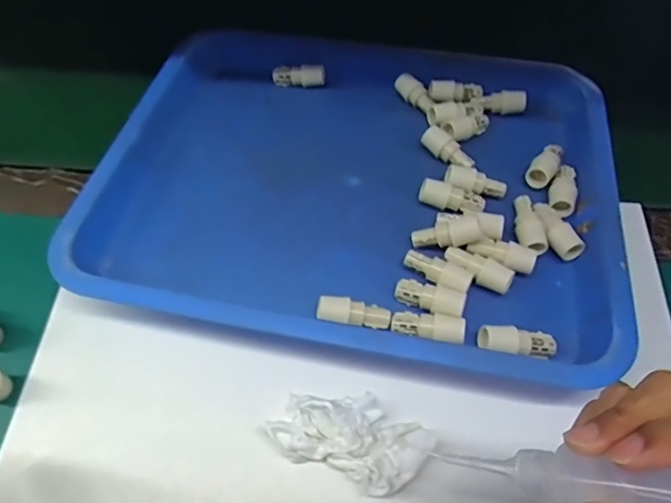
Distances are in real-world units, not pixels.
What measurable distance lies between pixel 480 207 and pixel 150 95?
0.329 m

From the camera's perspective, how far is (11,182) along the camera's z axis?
1.562 ft

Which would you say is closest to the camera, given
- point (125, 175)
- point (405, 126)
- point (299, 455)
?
point (299, 455)

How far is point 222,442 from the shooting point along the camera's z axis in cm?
36.6

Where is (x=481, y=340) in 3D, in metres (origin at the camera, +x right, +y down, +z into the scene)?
(0.107, 0.065, 0.368)

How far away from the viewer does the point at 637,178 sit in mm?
912

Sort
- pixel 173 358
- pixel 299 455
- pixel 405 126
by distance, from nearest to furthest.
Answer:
1. pixel 299 455
2. pixel 173 358
3. pixel 405 126

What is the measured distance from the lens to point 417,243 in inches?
16.16

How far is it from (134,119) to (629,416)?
0.446 meters

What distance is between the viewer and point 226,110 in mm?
506

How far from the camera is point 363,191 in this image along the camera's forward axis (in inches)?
18.12

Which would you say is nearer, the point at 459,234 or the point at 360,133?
the point at 459,234

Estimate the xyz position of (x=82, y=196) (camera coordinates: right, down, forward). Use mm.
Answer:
(-209, -45, 416)

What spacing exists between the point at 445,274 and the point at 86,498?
0.303 meters

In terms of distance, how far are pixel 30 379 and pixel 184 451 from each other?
132mm

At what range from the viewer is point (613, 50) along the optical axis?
0.756 meters

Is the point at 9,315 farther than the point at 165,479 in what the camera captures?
Yes

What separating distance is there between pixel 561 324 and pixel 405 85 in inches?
11.04

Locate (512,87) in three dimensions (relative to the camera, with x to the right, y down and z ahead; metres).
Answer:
(0.178, -0.165, 0.505)

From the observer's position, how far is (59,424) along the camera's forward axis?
0.366 metres

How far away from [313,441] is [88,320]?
203mm

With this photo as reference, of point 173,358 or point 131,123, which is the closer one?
point 173,358

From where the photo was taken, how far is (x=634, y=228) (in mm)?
455
